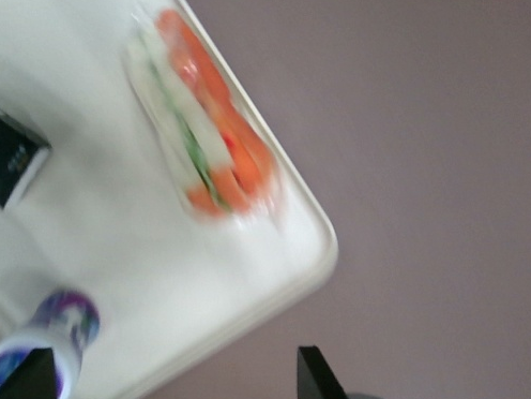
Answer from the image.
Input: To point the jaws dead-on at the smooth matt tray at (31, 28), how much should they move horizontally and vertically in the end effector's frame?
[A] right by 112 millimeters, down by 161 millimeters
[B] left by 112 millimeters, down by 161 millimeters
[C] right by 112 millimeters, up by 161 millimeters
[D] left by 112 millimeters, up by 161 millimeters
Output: D
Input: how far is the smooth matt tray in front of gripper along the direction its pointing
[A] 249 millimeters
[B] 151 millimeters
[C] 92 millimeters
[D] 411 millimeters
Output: B
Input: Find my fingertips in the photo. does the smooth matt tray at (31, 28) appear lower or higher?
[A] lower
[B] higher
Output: B
